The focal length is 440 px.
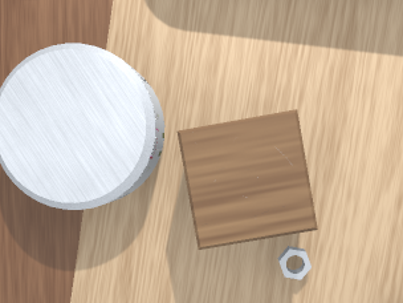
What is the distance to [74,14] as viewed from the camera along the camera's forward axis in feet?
0.862

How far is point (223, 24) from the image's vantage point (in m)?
0.255

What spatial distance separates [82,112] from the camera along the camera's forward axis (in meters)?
0.226

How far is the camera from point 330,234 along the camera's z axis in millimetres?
248

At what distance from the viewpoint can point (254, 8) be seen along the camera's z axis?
0.830 feet

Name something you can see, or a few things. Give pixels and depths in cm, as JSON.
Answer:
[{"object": "nut", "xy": [298, 272], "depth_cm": 24.3}, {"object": "can", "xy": [77, 127], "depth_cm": 22.6}, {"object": "cube", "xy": [246, 180], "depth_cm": 19.7}]

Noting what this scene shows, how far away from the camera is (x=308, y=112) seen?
0.819 ft

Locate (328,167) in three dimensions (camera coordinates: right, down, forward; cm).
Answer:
(7.3, 1.0, 24.8)

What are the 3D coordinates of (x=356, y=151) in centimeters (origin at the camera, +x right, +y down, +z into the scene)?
(8.8, 0.0, 24.7)

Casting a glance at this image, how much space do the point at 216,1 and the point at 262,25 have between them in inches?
1.17

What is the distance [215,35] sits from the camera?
0.255m

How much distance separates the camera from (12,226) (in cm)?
26.5
